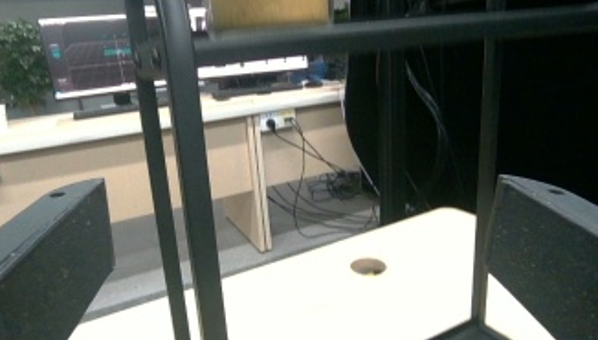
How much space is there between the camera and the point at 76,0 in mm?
4479

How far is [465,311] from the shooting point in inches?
14.36

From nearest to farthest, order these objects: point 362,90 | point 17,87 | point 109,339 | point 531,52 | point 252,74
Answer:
point 109,339 < point 531,52 < point 362,90 < point 252,74 < point 17,87

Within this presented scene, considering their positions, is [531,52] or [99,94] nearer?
[531,52]

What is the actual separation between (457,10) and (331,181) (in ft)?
3.414

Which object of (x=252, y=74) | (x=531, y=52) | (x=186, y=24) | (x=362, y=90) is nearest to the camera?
(x=186, y=24)

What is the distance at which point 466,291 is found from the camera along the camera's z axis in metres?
0.394

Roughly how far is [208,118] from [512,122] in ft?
2.918

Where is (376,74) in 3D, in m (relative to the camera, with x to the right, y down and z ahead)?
(0.243, -0.302, 1.277)

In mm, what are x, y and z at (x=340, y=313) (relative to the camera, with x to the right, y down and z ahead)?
(37, 130, 370)

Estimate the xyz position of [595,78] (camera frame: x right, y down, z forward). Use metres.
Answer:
(0.638, -0.199, 0.907)

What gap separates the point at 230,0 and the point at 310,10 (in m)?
0.028

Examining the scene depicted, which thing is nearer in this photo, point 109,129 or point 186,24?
point 186,24

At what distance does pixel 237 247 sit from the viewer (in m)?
1.593

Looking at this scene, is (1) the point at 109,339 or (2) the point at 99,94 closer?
(1) the point at 109,339

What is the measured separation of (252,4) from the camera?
0.436ft

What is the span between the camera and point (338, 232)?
5.404ft

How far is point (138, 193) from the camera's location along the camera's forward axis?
1318 mm

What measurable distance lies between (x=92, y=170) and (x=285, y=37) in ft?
4.217

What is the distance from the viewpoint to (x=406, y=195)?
1.345 m

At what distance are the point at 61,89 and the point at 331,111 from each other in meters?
1.033

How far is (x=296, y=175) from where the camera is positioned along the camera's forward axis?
1571 mm

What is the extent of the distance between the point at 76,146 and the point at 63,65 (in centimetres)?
41.9
